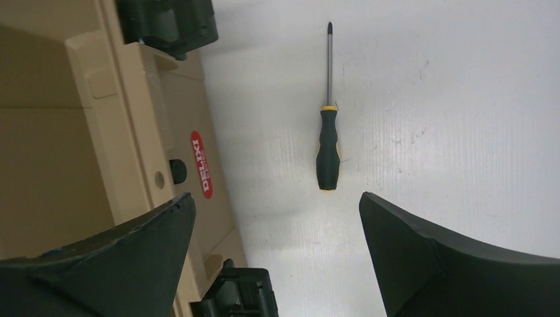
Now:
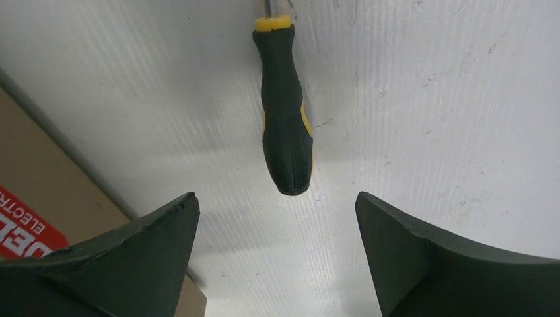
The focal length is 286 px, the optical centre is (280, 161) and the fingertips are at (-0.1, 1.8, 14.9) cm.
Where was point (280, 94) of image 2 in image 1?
[328, 135]
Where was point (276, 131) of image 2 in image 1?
[323, 152]
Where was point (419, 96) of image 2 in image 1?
[393, 151]
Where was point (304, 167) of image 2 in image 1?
[335, 173]
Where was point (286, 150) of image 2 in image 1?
[327, 161]
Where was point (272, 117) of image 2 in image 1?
[323, 145]
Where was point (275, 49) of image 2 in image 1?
[328, 116]
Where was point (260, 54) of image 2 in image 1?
[322, 119]
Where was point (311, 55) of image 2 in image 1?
[343, 126]
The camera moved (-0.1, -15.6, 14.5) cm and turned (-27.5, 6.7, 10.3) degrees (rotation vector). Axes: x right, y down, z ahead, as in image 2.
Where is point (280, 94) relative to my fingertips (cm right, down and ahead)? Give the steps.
Same point in image 1: (328, 135)
Lens distortion: small
Without the rotation = (328, 135) rotated by (27.5, -6.7, -10.3) degrees = (279, -28)
Parallax in y = -28 - 94 = -122 px
Pixels from centre = -28 - 161 = -189 px
Depth = (focal length · move down - pixels from centre · move ahead) / parallax = (286 · (-15.6) - (-189) · 14.5) / (-122) = (-4461.6 - (-2740.5)) / (-122) = -1721.1 / (-122) = 14.1 cm
Right of the camera = (x - centre x) · depth / focal length = (280 - 280) · 14.1 / 286 = 0.0 cm
Down from the camera = (y - centre y) · depth / focal length = (94 - 161) · 14.1 / 286 = -3.3 cm
From the fingertips = (right, down, depth) - fingertips = (0.0, -3.3, 14.1) - (-0.1, 1.8, 14.9) = (0.1, -5.1, -0.8) cm
Between the fingers? no
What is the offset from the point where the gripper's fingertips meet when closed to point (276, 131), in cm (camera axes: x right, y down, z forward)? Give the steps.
Same point in image 1: (323, 152)
Lens distortion: small
Without the rotation = (323, 152) rotated by (27.5, -6.7, -10.3) degrees = (276, -4)
Parallax in y = -4 - 131 = -135 px
Pixels from centre = -4 - 161 = -165 px
Depth = (focal length · move down - pixels from centre · move ahead) / parallax = (286 · (-15.6) - (-165) · 14.5) / (-135) = (-4461.6 - (-2392.5)) / (-135) = -2069.1 / (-135) = 15.3 cm
Right of the camera = (x - centre x) · depth / focal length = (276 - 280) · 15.3 / 286 = -0.2 cm
Down from the camera = (y - centre y) · depth / focal length = (131 - 161) · 15.3 / 286 = -1.6 cm
From the fingertips = (right, down, depth) - fingertips = (-0.2, -1.6, 15.3) - (-0.1, 1.8, 14.9) = (-0.1, -3.4, 0.4) cm
Between the fingers? no
